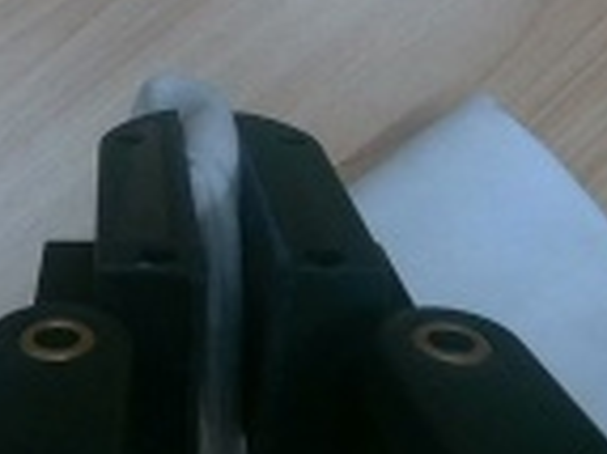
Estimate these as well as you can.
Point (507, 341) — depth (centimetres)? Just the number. 8
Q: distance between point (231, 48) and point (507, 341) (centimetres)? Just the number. 15
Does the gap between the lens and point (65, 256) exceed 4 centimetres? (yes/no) yes
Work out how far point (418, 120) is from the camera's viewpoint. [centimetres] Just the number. 21
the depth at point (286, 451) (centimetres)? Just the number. 8
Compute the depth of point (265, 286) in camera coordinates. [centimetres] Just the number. 8
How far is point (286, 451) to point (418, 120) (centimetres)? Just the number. 14
